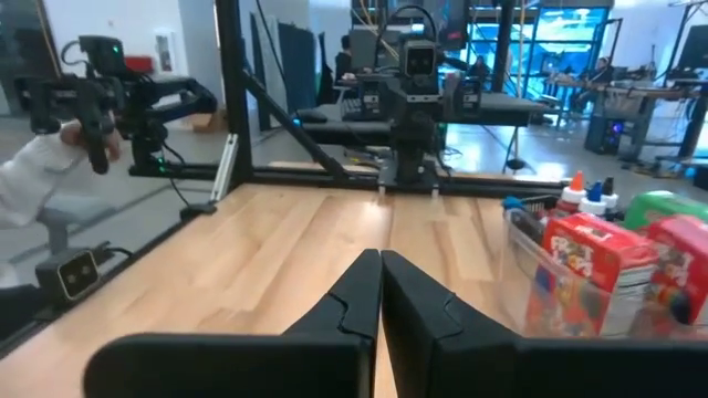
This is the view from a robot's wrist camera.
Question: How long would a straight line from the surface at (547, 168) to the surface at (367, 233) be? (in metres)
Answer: 4.193 metres

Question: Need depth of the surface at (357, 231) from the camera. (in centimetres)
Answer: 57.7 centimetres

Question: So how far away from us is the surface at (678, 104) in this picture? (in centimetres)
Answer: 399.3 centimetres

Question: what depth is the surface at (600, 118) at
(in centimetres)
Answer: 466.3 centimetres

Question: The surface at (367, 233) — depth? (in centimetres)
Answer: 56.8 centimetres

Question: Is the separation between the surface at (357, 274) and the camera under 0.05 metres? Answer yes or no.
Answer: No

